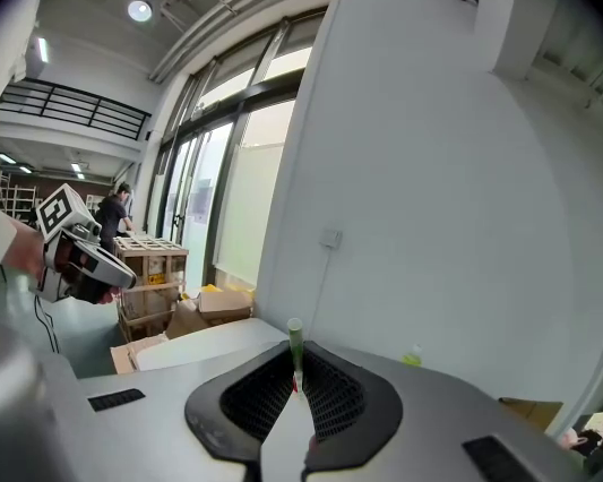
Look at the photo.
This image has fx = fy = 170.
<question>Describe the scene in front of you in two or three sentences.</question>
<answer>Black gripper fingers hold a slim, pale green object above a grey surface in a bright room with high ceilings. On the left, a hand holds another device, with a wooden crate, cardboard boxes and a person in dark clothing behind it. Tall dark-framed windows and a plain pale wall fill much of the rest of the view.</answer>
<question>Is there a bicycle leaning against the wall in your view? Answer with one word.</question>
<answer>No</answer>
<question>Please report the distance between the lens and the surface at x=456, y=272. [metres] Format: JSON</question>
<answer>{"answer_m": 0.521}</answer>
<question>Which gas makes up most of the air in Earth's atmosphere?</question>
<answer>Nitrogen</answer>
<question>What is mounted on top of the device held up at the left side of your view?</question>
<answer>A cube with black-and-white markers</answer>
